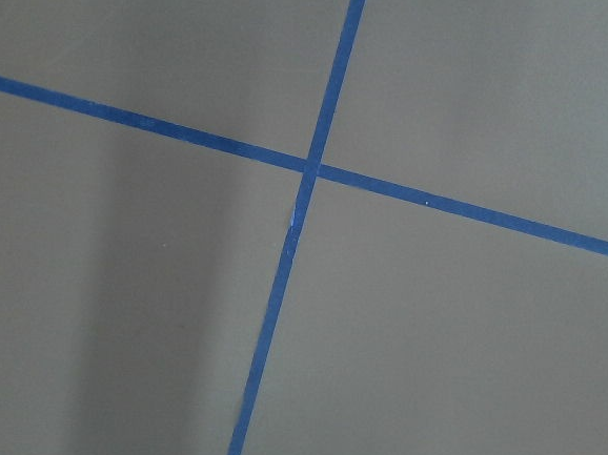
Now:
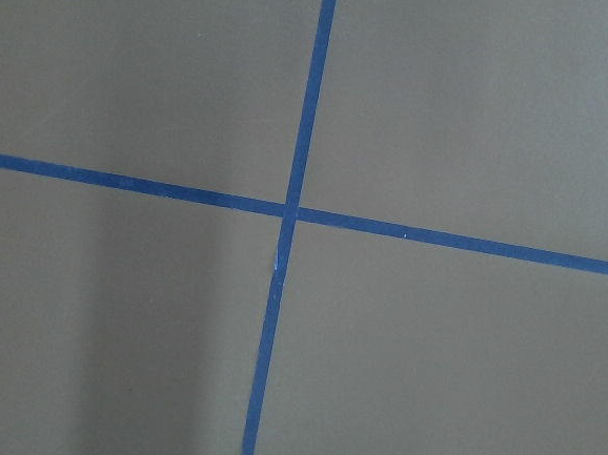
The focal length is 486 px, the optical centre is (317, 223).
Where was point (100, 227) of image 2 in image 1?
[118, 166]
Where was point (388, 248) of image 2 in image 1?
[408, 214]
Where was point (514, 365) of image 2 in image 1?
[523, 343]
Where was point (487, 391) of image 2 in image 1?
[492, 366]
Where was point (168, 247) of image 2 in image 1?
[185, 193]
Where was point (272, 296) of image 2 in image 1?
[286, 252]
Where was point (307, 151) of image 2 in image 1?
[334, 107]
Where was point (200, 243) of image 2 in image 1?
[217, 191]
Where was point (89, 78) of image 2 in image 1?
[116, 10]
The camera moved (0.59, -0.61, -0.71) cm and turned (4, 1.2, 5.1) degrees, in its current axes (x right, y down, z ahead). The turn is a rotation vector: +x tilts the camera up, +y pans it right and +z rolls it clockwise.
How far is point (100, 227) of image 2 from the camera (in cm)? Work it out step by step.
Same point in image 1: (118, 166)
Lens distortion: small
Without the rotation = (118, 166) rotated by (-4, -1.2, -5.1) degrees = (104, 218)
Disparity in y = 218 - 227 = -9 px, too small to triangulate
Depth: about 35.2 cm
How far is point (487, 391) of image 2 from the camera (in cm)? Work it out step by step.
Same point in image 1: (492, 366)
Lens distortion: small
Without the rotation = (492, 366) rotated by (-4, -1.2, -5.1) degrees = (498, 386)
Disparity in x = 498 - 487 = 11 px
Pixels from centre = 498 - 317 = 181 px
Depth = (focal length * move right - pixels from centre * move ahead) / disparity = (486 * 0.59 - 181 * (-0.71)) / 11 = (286.74 - (-128.51)) / 11 = 415.25 / 11 = 37.8 cm
